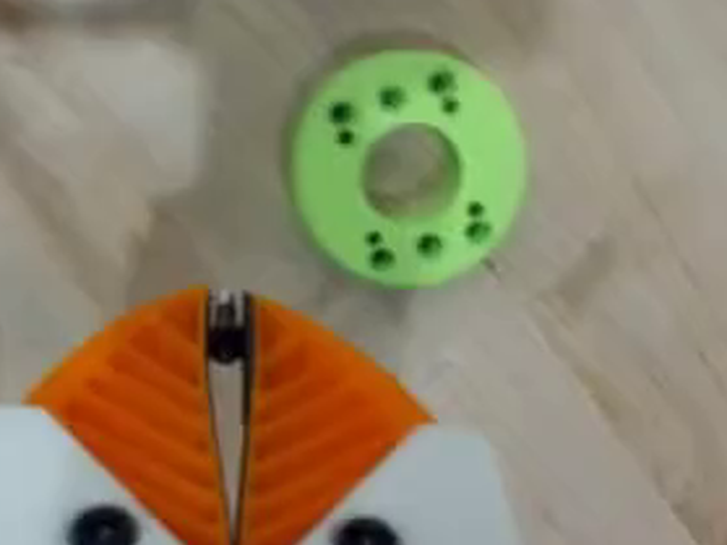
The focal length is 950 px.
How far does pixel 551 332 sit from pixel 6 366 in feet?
0.740

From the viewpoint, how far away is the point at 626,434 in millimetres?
432

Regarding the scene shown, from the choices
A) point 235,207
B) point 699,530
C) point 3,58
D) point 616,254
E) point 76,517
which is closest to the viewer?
point 76,517

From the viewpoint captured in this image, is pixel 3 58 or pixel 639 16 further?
pixel 639 16

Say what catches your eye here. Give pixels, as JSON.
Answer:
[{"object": "screw", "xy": [228, 332]}]

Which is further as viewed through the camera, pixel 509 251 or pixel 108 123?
pixel 509 251

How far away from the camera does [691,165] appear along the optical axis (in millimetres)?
408

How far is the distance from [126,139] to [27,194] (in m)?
0.044

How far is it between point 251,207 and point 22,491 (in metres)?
0.243

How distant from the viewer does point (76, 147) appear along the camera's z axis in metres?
0.355

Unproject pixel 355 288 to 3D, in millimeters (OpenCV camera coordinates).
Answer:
(-4, 6, 391)

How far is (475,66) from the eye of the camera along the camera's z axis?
380mm

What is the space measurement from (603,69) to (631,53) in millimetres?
12

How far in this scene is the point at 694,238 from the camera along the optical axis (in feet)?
1.365

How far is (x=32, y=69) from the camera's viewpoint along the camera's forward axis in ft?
1.131

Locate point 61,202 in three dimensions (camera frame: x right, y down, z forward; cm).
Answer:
(-11.8, -2.8, 35.9)

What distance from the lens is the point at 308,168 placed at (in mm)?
356

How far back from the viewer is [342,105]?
0.359 meters
